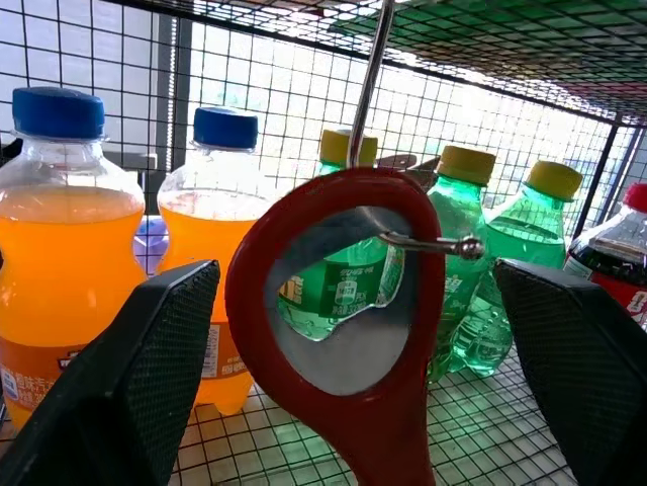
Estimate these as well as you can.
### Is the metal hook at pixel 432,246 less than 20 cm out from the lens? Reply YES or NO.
YES.

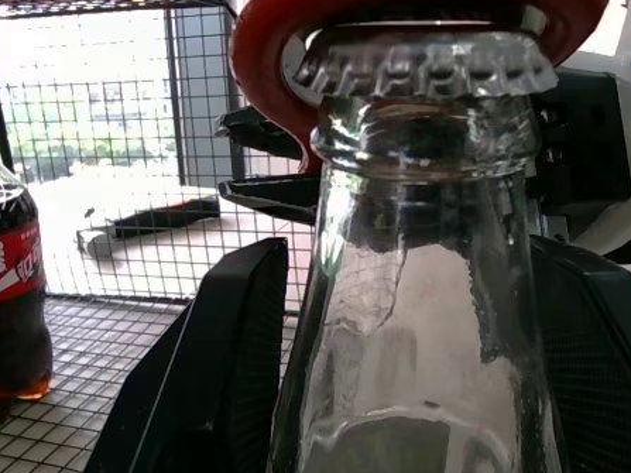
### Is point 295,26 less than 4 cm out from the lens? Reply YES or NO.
NO.

